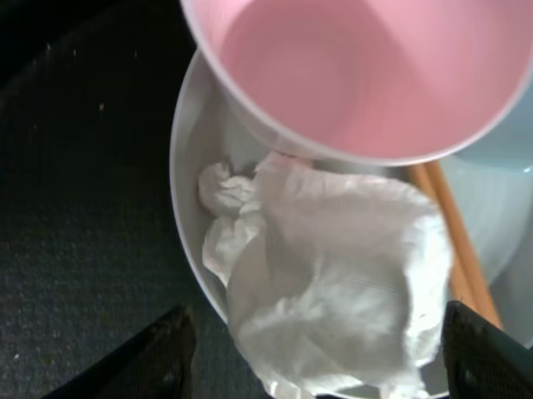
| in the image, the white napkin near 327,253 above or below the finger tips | above |
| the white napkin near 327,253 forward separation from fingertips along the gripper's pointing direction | 2.1 centimetres |
